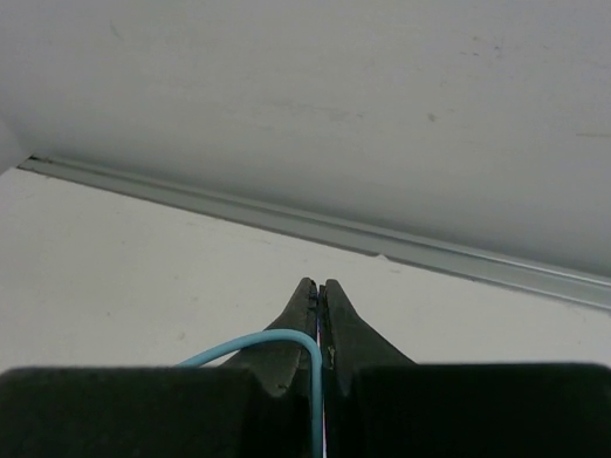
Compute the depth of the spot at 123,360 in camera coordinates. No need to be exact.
Around 47 centimeters.
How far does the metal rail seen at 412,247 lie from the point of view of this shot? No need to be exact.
53 centimeters, roughly.
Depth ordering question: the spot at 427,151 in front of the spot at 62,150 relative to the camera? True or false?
True.
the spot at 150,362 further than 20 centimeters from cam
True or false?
True.
